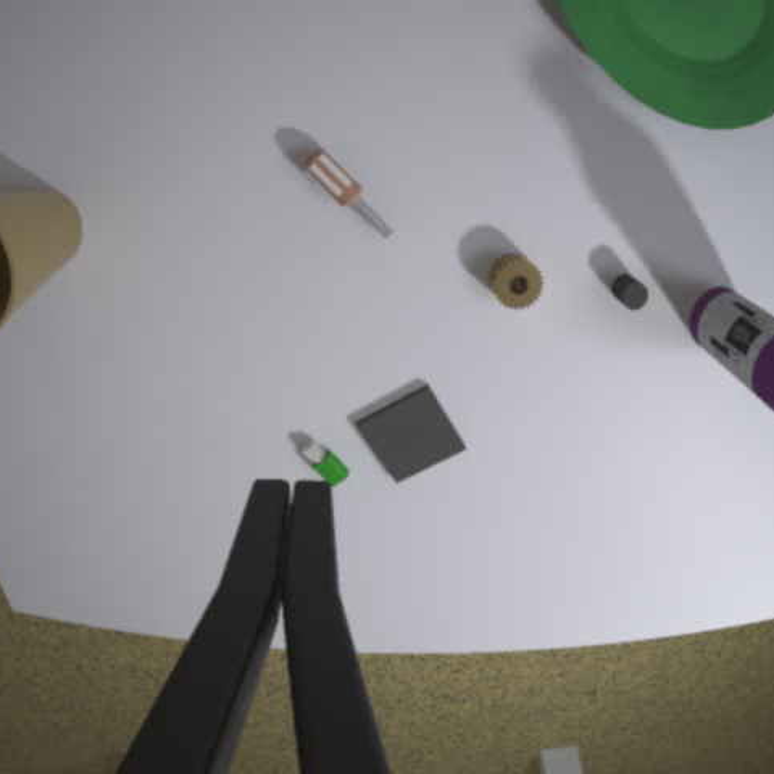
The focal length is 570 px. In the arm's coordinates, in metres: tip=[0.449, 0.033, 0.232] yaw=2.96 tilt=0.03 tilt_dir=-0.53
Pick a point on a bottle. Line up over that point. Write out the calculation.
Bottle: at (768, 358)
Where the gripper would land: (344, 224)
Offset right in the picture: about 0.276 m
Offset up in the picture: about -0.041 m
Picture right, in the arm's axes = (cos(yaw), sin(yaw)) = (cos(2.96), sin(2.96)) = (-0.984, 0.181)
Picture up, in the arm's axes = (-sin(yaw), cos(yaw)) = (-0.181, -0.984)
Move = offset right * picture right + offset up * picture up = 0.276 * (-0.984, 0.181) + (-0.041) * (-0.181, -0.984) = (-0.264, 0.090) m
Target = tip + move = (0.449, 0.033) + (-0.264, 0.090) = (0.185, 0.123) m
Distance to move = sqrt((-0.264)^2 + 0.090^2) = 0.279 m
Already lined up (within 0.02 m)? 0.279 >= 0.02, so no
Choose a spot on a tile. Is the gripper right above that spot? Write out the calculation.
Tile: at (411, 434)
Where the gripper would land: (344, 224)
Offset right in the picture: about 0.056 m
Offset up in the picture: about -0.160 m
Picture right, in the arm's axes = (cos(yaw), sin(yaw)) = (cos(2.96), sin(2.96)) = (-0.984, 0.181)
Picture up, in the arm's axes = (-sin(yaw), cos(yaw)) = (-0.181, -0.984)
Move = offset right * picture right + offset up * picture up = 0.056 * (-0.984, 0.181) + (-0.160) * (-0.181, -0.984) = (-0.026, 0.168) m
Target = tip + move = (0.449, 0.033) + (-0.026, 0.168) = (0.423, 0.201) m
Distance to move = sqrt((-0.026)^2 + 0.168^2) = 0.170 m
Lined up (within 0.02 m)? 0.170 >= 0.02, so no
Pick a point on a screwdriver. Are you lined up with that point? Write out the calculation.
Screwdriver: at (342, 187)
Where the gripper would land: (344, 224)
Offset right in the picture: about 0.000 m
Offset up in the picture: about 0.027 m
Picture right, in the arm's axes = (cos(yaw), sin(yaw)) = (cos(2.96), sin(2.96)) = (-0.984, 0.181)
Picture up, in the arm's axes = (-sin(yaw), cos(yaw)) = (-0.181, -0.984)
Move = offset right * picture right + offset up * picture up = 0.000 * (-0.984, 0.181) + 0.027 * (-0.181, -0.984) = (-0.005, -0.027) m
Target = tip + move = (0.449, 0.033) + (-0.005, -0.027) = (0.444, 0.006) m
Distance to move = sqrt((-0.005)^2 + (-0.027)^2) = 0.027 m
Lined up (within 0.02 m)? 0.027 >= 0.02, so no
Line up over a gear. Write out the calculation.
Gear: at (518, 291)
Where the gripper would land: (344, 224)
Offset right in the picture: about 0.122 m
Offset up in the picture: about -0.039 m
Picture right, in the arm's axes = (cos(yaw), sin(yaw)) = (cos(2.96), sin(2.96)) = (-0.984, 0.181)
Picture up, in the arm's axes = (-sin(yaw), cos(yaw)) = (-0.181, -0.984)
Move = offset right * picture right + offset up * picture up = 0.122 * (-0.984, 0.181) + (-0.039) * (-0.181, -0.984) = (-0.113, 0.060) m
Target = tip + move = (0.449, 0.033) + (-0.113, 0.060) = (0.336, 0.093) m
Distance to move = sqrt((-0.113)^2 + 0.060^2) = 0.128 m
Already lined up (within 0.02 m)? 0.128 >= 0.02, so no
